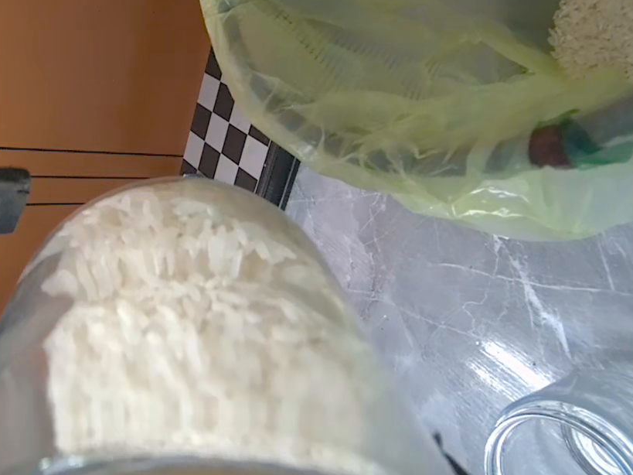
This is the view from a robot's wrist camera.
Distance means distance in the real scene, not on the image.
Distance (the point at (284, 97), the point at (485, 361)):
316mm
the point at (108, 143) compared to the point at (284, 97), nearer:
the point at (284, 97)
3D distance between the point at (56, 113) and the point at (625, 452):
594mm
